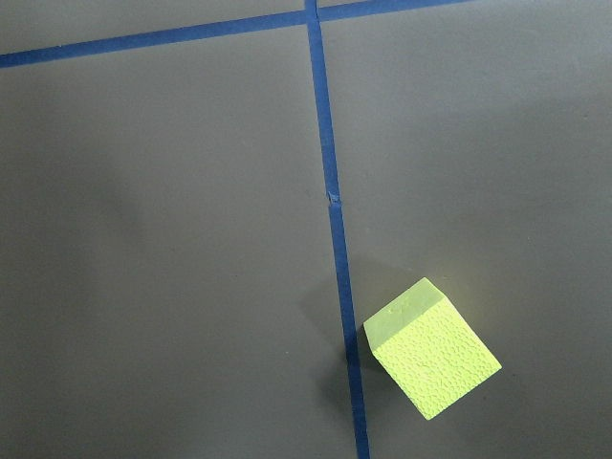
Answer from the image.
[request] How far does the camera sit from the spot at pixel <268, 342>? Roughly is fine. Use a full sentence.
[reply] The distance from the camera to the spot at pixel <268, 342> is 0.35 m.
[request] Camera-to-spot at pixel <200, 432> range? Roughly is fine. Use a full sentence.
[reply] From the lens, the spot at pixel <200, 432> is about 0.36 m away.
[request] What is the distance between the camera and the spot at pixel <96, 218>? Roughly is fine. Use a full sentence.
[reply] The spot at pixel <96, 218> lies at roughly 0.34 m from the camera.
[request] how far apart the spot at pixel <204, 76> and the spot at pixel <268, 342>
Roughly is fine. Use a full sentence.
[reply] The estimated distance from the spot at pixel <268, 342> to the spot at pixel <204, 76> is 0.21 m.
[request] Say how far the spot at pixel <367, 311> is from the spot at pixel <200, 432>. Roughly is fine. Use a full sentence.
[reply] The spot at pixel <367, 311> and the spot at pixel <200, 432> are 0.17 m apart.
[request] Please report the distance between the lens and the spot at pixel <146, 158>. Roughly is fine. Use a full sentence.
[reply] The picture puts the spot at pixel <146, 158> at a depth of 0.33 m.
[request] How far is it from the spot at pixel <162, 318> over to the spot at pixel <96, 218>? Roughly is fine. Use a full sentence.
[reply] The distance from the spot at pixel <162, 318> to the spot at pixel <96, 218> is 0.09 m.
